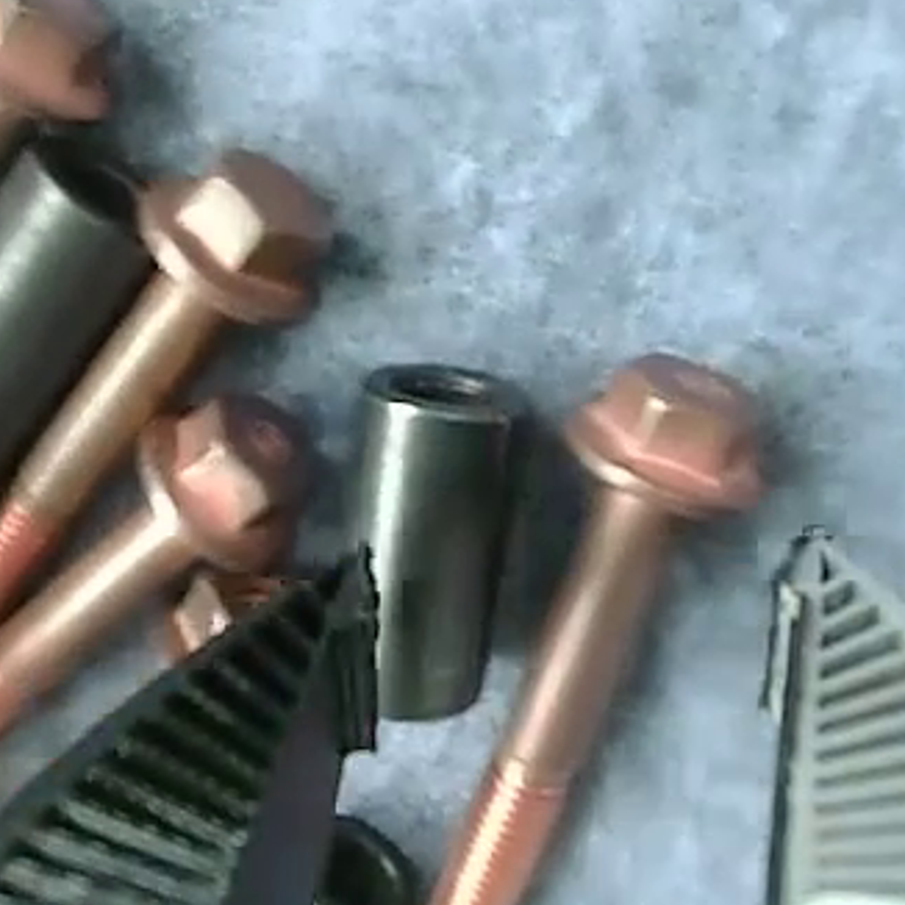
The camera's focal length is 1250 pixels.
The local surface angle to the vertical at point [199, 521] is 77 deg.
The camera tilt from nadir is 21 deg.
